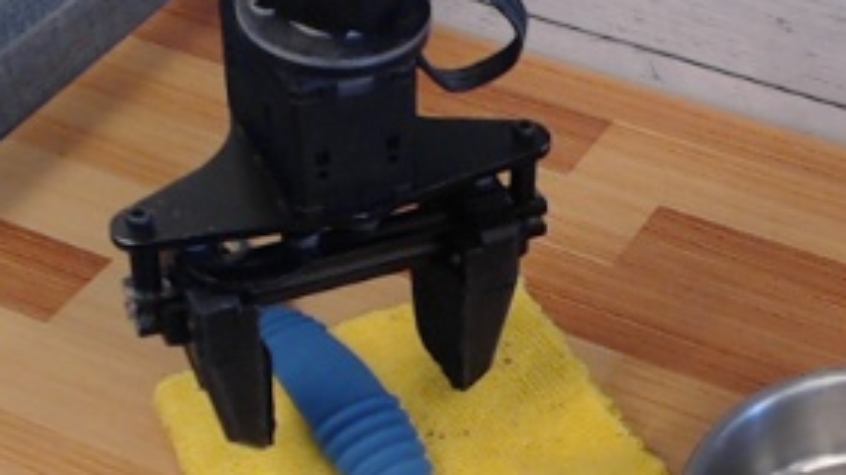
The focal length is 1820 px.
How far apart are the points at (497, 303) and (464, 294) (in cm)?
0.9
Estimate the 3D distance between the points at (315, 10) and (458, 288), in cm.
9.0
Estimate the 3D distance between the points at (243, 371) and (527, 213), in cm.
7.8
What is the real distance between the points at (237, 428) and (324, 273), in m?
0.042
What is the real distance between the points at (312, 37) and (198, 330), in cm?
7.4
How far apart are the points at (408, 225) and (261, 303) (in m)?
0.041
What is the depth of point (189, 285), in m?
0.398
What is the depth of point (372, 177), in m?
0.399
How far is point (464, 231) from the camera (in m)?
0.428
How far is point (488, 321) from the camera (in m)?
0.444
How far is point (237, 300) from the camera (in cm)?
39.9
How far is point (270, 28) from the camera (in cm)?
36.9
